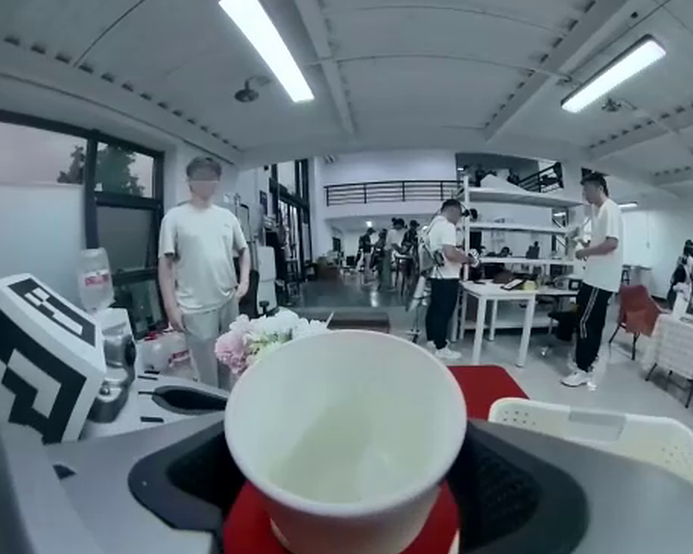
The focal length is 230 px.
Prompt: How far is the spot at (471, 231) from me, looking through this camera, in metres?
Response: I'd say 2.7 m.

Prompt: Identify whichever of the spot at (164, 260) and the spot at (450, 413) lies farther from the camera.
Response: The spot at (164, 260), it's more distant.

Prompt: Who's farther from the camera here, the spot at (330, 348) or the spot at (192, 269)?
Response: My answer is the spot at (192, 269).

Prompt: Does the spot at (446, 270) fall at a range of less than 0.9 m from the camera?
Response: No.

Prompt: Can you estimate how far the spot at (458, 289) is from the spot at (330, 348), in metres?
Response: 2.4 m or so.

Prompt: The spot at (192, 269) from the spot at (446, 270), distance, in metres?
Response: Close to 2.0 m.

Prompt: Range to the spot at (458, 289), in metres?
Response: The spot at (458, 289) sits about 2.2 m away.

